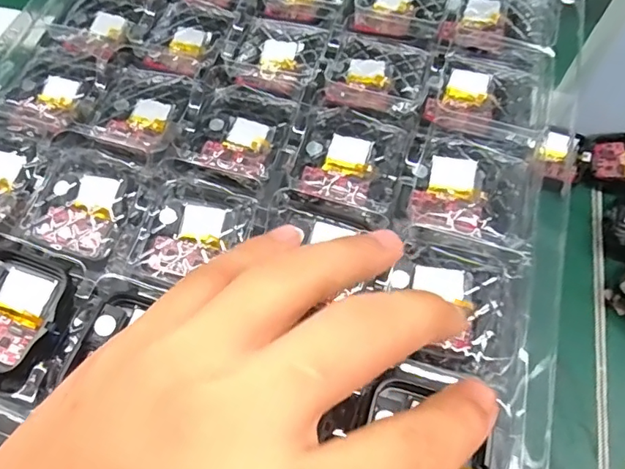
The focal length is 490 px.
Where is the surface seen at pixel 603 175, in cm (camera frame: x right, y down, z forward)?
(17.5, -3.6, 34.0)

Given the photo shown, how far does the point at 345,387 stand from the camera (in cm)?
11.9

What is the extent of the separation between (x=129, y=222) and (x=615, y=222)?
27.5 centimetres

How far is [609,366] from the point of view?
28.6cm

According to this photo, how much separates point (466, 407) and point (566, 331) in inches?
6.85

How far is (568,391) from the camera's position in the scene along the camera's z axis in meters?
0.273

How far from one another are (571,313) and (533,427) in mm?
69

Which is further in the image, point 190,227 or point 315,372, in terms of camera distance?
point 190,227

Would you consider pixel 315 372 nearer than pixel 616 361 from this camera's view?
Yes

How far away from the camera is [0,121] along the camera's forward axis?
217 millimetres

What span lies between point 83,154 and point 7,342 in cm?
9.3

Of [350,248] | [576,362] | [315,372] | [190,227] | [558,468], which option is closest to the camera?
[315,372]

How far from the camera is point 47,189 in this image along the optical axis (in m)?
0.202

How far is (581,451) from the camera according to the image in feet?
0.850

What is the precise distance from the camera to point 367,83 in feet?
0.848

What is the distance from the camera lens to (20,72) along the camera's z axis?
23.3 cm

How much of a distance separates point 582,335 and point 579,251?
0.055 m

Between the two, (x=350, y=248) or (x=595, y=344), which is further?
(x=595, y=344)

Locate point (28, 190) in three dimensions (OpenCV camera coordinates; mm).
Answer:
(-123, -19, 199)

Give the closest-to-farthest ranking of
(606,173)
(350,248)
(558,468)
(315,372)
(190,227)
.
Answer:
1. (315,372)
2. (350,248)
3. (190,227)
4. (558,468)
5. (606,173)

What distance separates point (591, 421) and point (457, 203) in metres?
0.138

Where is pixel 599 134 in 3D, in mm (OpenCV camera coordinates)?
(178, -62, 350)

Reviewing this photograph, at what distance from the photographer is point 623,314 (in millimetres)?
300
